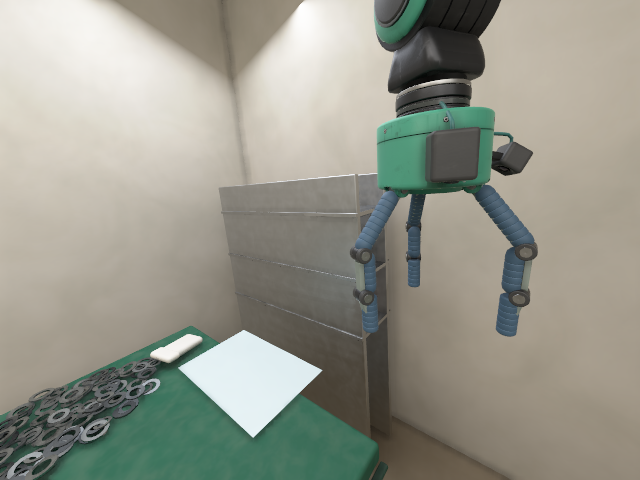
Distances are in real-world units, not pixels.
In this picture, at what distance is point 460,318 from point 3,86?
2.023 m

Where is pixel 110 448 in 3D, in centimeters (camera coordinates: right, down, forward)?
(-51.6, 51.3, 62.9)

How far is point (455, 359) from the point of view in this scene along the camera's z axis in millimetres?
1152

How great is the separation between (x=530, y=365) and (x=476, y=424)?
1.361ft

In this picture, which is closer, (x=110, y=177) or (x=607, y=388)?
(x=607, y=388)

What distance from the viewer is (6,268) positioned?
3.295ft

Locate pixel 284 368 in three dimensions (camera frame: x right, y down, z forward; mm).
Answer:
(-117, 423, 841)

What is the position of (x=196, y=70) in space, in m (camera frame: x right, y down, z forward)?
(-0.722, -0.991, 1.493)

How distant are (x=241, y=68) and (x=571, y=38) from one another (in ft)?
5.139

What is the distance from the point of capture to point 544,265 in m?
0.879

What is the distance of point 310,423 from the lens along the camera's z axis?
64.9 centimetres

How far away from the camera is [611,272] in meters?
0.782

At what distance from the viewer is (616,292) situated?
2.575 feet

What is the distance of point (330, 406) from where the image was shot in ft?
4.099

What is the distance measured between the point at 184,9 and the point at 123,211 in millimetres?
1169

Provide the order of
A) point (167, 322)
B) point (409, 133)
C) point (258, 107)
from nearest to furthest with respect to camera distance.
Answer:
point (409, 133) < point (167, 322) < point (258, 107)

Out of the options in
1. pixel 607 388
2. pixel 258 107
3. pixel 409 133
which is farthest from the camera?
pixel 258 107

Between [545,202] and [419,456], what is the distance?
4.151 feet

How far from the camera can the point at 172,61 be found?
4.573ft

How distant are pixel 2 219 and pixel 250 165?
1.156 meters

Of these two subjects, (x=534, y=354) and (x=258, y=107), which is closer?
(x=534, y=354)

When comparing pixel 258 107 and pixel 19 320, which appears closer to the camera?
pixel 19 320

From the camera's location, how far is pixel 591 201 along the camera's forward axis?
77.5cm
